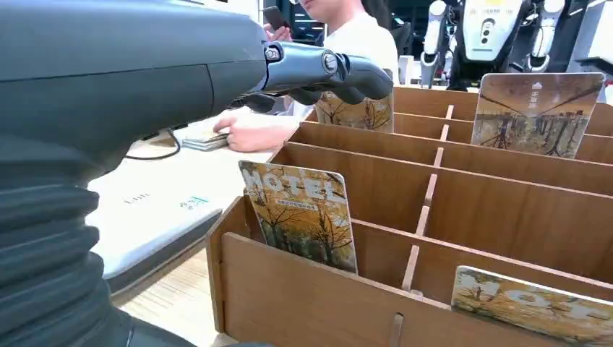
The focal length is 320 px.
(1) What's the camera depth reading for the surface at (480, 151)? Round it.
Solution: 0.19 meters
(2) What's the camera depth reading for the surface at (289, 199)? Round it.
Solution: 0.14 meters
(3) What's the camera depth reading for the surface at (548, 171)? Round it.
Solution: 0.18 meters
